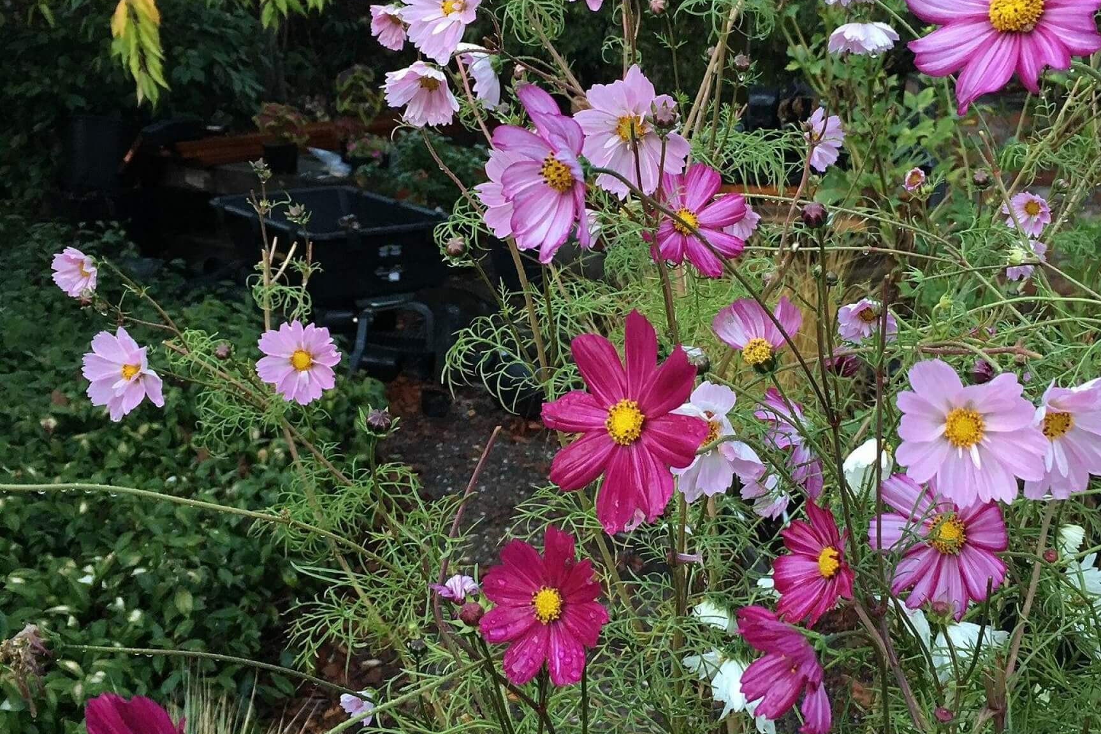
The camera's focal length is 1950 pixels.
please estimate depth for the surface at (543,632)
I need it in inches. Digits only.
29.4

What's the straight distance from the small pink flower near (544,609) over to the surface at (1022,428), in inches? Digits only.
7.6

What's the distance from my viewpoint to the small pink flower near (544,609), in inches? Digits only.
29.4

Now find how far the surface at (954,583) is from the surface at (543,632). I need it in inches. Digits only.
6.5

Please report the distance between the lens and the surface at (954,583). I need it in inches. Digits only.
30.4

